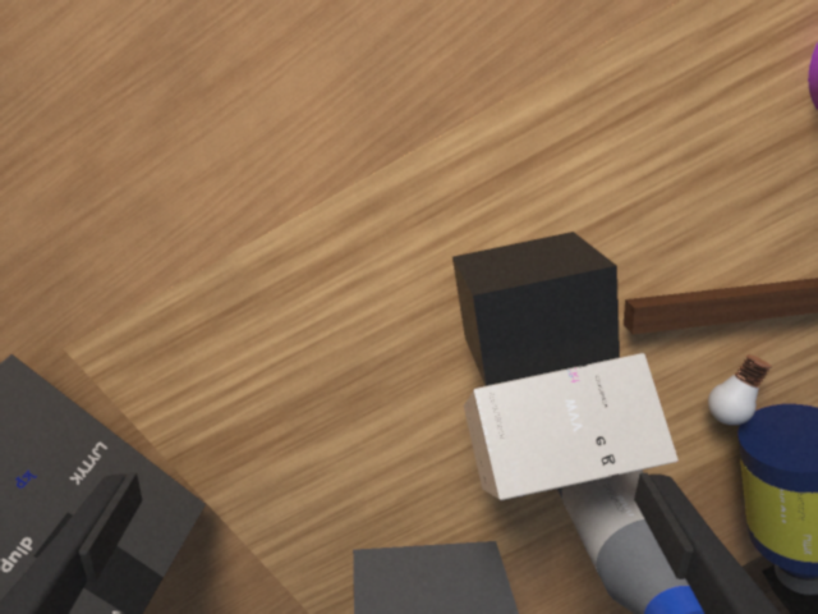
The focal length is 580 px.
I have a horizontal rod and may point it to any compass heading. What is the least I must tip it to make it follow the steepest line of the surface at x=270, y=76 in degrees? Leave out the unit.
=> 0
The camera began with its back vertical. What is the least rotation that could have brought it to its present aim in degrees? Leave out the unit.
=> 66
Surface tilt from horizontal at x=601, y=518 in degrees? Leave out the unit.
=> 90
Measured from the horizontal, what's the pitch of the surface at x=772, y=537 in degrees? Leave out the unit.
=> 64
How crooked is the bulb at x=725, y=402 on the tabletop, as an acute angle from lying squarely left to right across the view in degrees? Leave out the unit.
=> 69
